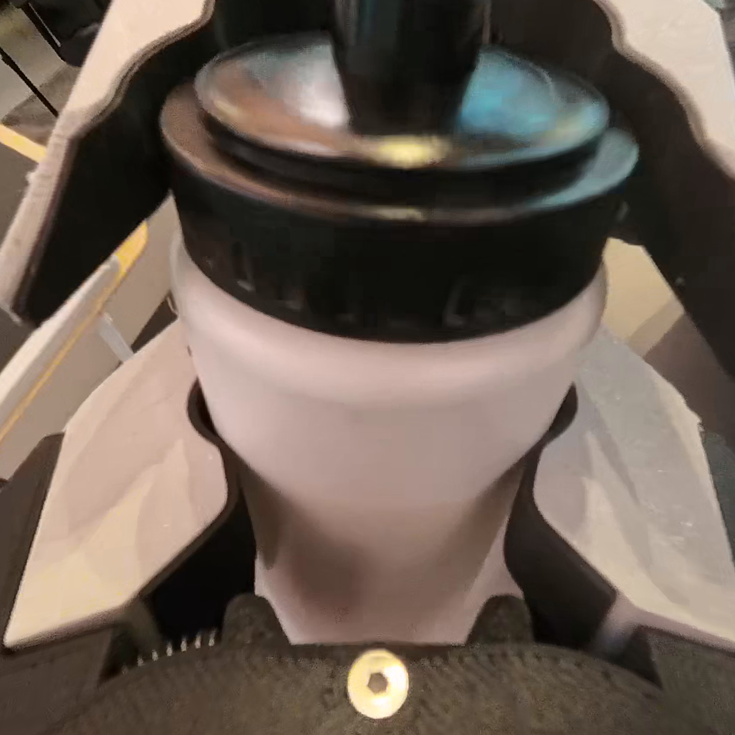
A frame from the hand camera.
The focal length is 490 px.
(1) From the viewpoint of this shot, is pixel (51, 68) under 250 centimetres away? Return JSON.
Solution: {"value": false}
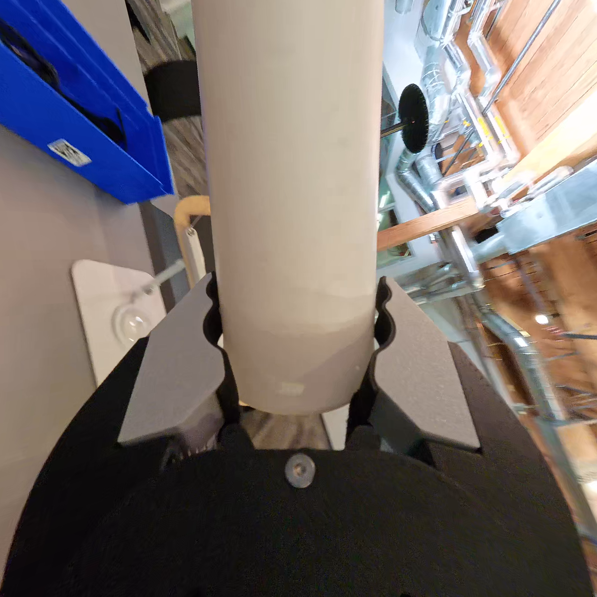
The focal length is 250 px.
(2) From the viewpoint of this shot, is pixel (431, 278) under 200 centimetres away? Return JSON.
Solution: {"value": false}
